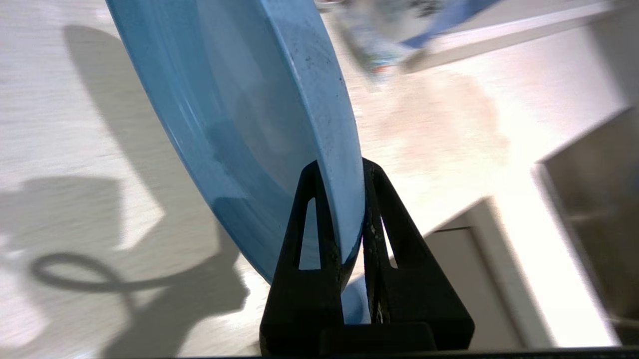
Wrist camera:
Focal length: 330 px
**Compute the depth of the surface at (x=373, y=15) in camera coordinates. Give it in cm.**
From the lens, the surface at (x=373, y=15) is about 29.0 centimeters away.

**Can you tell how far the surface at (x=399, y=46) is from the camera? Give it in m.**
The estimated depth of the surface at (x=399, y=46) from the camera is 0.292 meters.

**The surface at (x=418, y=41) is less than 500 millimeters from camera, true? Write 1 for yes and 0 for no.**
1

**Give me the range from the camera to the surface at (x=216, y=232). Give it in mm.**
In camera coordinates, the surface at (x=216, y=232) has a depth of 255 millimeters.

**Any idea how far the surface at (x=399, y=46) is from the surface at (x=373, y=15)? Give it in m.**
distance from the surface at (x=399, y=46) to the surface at (x=373, y=15) is roughly 0.036 meters

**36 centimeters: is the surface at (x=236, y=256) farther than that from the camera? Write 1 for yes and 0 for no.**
0

